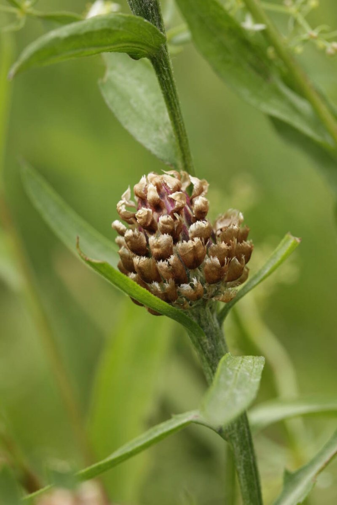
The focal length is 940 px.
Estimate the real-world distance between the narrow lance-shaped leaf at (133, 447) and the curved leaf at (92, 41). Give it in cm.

About 5.2 centimeters

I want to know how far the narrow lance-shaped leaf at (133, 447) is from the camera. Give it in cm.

About 12.3 centimeters

